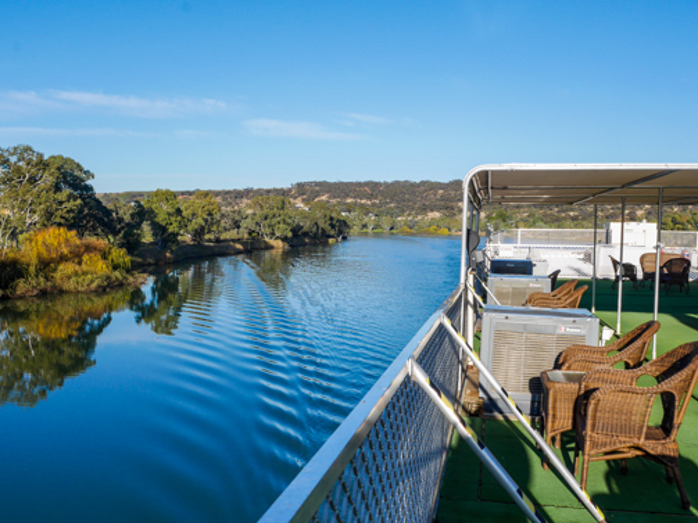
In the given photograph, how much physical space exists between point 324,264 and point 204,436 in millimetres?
33994

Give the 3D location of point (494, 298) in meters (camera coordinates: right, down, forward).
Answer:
(1.90, 0.49, 8.55)

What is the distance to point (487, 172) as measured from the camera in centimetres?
632

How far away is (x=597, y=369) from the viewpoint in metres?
4.04

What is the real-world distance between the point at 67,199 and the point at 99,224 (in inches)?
228

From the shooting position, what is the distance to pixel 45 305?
25.1 metres

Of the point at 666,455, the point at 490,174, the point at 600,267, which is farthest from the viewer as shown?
the point at 600,267

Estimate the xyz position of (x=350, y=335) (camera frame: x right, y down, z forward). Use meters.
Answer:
(0.03, 1.96, 17.24)

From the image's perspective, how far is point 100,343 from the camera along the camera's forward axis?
1792 cm

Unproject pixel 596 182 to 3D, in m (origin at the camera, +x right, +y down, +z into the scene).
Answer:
(2.58, -0.82, 6.93)

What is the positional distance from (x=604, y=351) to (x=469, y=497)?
70.6 inches

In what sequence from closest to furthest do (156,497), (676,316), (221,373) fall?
(156,497)
(676,316)
(221,373)

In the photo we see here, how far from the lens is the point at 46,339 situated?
18714 mm

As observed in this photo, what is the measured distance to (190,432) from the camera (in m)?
9.96

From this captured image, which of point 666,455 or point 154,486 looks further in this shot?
point 154,486

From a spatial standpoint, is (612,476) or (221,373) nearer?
(612,476)

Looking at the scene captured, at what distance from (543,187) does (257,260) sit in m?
40.8

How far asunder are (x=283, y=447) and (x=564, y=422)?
5725mm

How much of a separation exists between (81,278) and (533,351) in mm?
27442

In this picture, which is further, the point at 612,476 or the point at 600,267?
the point at 600,267

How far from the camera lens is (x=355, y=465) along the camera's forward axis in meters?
1.72

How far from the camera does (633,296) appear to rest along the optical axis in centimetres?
1451

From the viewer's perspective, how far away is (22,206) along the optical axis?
4067cm
